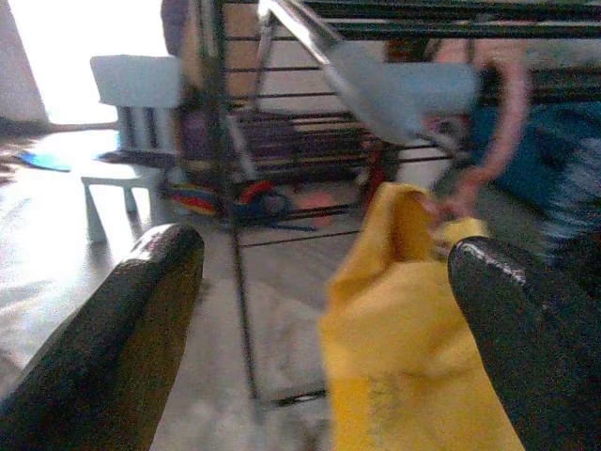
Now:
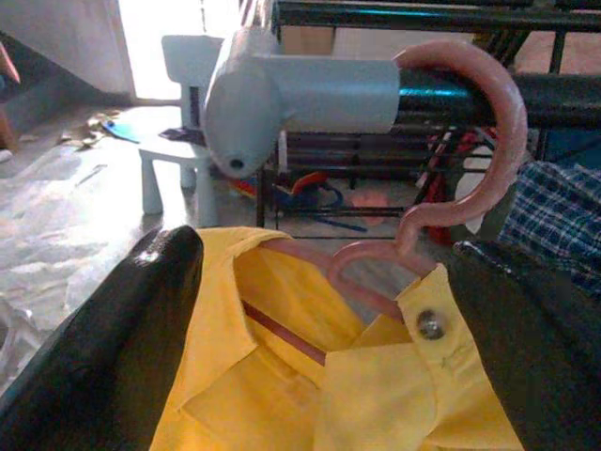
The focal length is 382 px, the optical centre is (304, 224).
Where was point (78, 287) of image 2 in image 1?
[28, 331]
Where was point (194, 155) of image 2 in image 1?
[140, 176]
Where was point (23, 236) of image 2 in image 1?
out of view
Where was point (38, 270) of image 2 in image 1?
out of view
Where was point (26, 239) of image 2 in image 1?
out of view
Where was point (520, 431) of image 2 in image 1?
on the gripper
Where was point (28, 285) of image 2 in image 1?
out of view
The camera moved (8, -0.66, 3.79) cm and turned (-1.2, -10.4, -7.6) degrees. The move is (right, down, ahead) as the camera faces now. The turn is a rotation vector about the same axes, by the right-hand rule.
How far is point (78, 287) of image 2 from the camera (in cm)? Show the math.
Same point in image 1: (28, 331)
Lens distortion: small
Without the rotation = (28, 331) rotated by (1.2, 10.4, 7.6) degrees = (114, 283)
Shift in x = 114 - 78 = 36 px
Pixels from centre = 114 - 304 = -190 px
Depth = (focal length * move right - pixels from centre * move ahead) / shift = (382 * 8 - (-190) * 3.79) / 36 = (3056 - (-720.1)) / 36 = 3776.1 / 36 = 104.9 cm
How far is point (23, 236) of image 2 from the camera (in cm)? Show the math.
Same point in image 1: out of view, so can't triangulate
Estimated depth: about 120.8 cm
